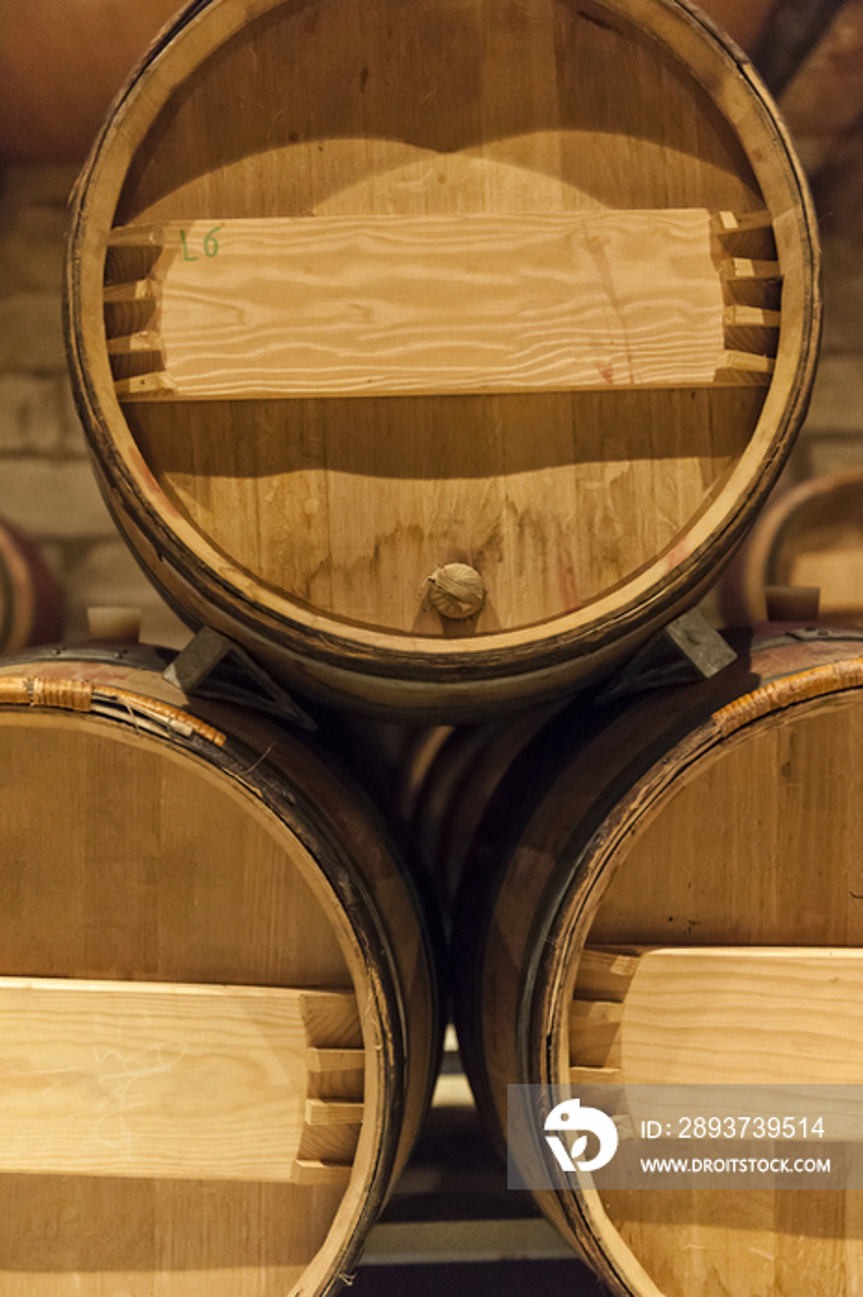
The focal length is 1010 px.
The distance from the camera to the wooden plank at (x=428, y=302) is 767 mm.
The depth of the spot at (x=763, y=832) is 843 mm.
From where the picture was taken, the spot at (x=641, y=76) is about 779 mm away.
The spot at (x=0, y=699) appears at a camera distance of 776 mm.
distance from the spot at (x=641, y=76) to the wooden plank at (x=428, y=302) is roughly 244 mm
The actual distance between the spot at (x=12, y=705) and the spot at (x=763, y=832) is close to 616 mm.
